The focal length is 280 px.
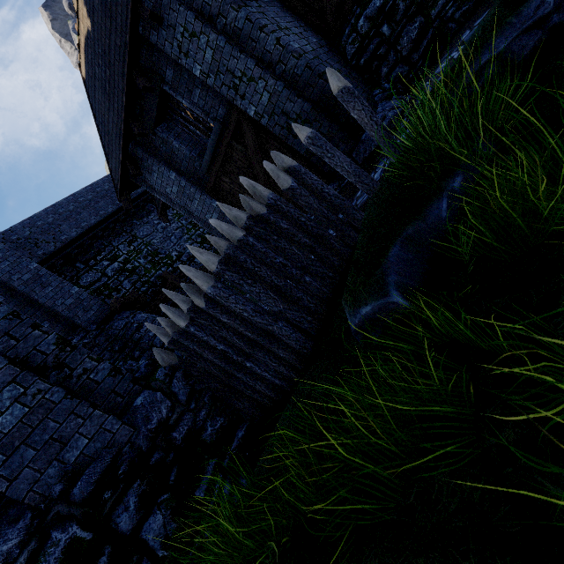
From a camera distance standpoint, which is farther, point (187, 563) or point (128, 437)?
point (128, 437)

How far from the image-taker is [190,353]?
4.21 meters

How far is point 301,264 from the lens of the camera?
4.00 meters

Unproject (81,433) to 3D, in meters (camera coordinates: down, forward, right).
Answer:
(1.77, 3.30, -2.35)

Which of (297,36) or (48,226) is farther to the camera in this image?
(48,226)

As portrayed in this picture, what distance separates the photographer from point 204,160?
26.4 feet

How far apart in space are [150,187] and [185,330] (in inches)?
294

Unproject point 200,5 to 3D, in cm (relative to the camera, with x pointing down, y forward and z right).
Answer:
(-573, 584, -169)

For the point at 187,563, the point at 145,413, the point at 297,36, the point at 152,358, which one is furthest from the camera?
the point at 152,358

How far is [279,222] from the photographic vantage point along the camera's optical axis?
3918mm

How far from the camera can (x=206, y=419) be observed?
4102 mm

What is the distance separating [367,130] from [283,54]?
3.19m

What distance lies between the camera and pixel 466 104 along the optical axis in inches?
101

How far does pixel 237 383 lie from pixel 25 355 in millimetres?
2760

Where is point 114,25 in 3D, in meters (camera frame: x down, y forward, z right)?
(-6.05, 6.64, -3.95)

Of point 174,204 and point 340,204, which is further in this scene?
point 174,204

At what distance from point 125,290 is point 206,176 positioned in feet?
39.1

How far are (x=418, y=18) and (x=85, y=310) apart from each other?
1241 centimetres

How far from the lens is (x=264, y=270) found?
3.72m

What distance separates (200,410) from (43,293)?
8462mm

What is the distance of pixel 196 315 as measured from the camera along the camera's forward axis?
3.88 meters

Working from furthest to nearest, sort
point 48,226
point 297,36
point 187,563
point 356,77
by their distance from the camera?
point 48,226, point 356,77, point 297,36, point 187,563

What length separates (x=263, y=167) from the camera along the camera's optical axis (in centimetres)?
767
